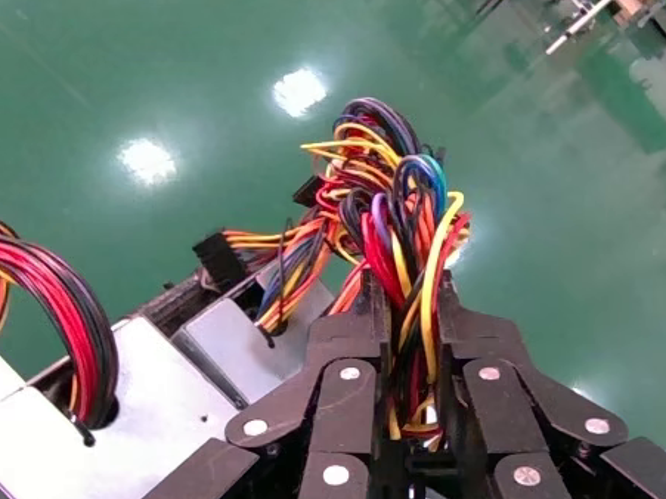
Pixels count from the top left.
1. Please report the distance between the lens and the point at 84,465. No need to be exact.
Roughly 21 centimetres.
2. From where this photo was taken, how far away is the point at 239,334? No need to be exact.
Roughly 27 centimetres.
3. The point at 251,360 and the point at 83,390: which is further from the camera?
The point at 251,360.
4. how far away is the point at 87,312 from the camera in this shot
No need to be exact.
Roughly 23 centimetres.
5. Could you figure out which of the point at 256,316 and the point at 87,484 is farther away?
The point at 256,316.
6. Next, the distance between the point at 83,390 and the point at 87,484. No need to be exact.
Roughly 3 centimetres.
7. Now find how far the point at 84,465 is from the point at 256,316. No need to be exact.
Roughly 10 centimetres.
